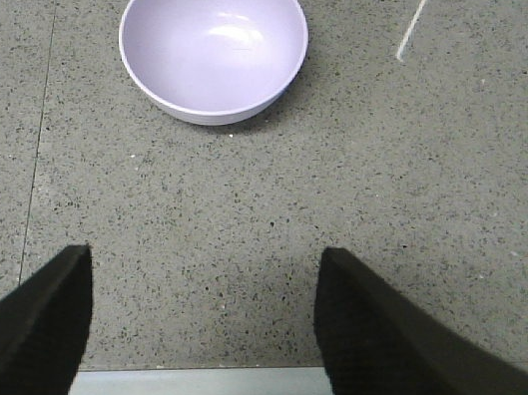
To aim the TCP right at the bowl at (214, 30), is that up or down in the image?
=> up
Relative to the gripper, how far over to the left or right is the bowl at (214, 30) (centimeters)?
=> right by 0.7 cm
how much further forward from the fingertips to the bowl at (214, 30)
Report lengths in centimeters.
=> 30.7 cm
